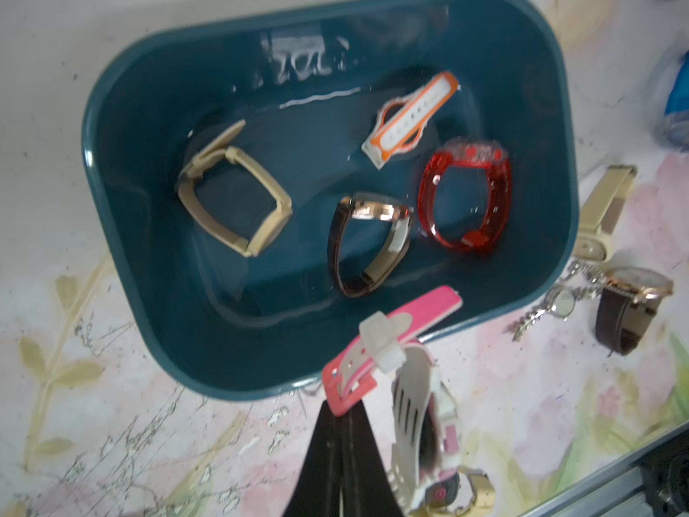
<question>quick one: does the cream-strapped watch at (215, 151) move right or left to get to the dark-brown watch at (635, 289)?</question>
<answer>Right</answer>
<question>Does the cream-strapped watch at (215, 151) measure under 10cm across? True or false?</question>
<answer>True</answer>
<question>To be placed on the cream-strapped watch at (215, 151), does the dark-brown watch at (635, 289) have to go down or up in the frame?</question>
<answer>Up</answer>
